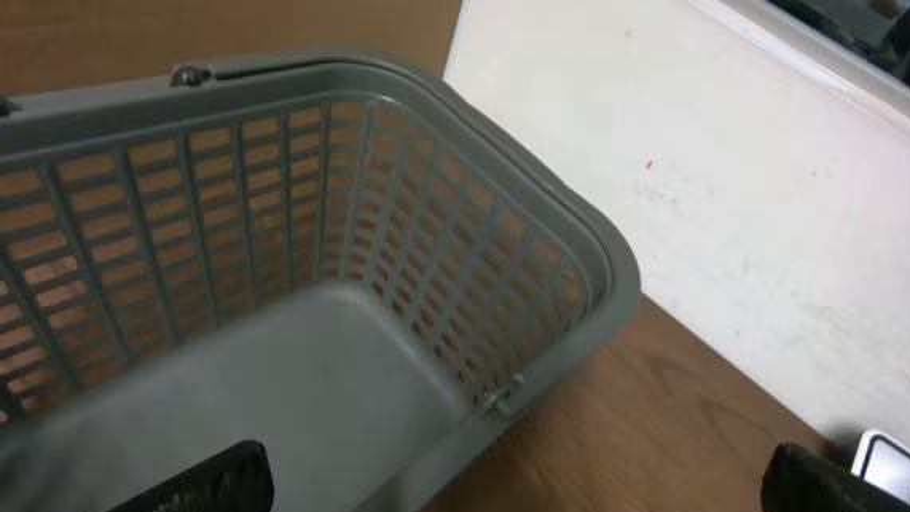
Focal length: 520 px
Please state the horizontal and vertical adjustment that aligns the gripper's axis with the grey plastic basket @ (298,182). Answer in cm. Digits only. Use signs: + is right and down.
-18.0, 3.9

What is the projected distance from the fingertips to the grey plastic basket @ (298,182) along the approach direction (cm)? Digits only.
35.3

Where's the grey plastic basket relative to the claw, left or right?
left

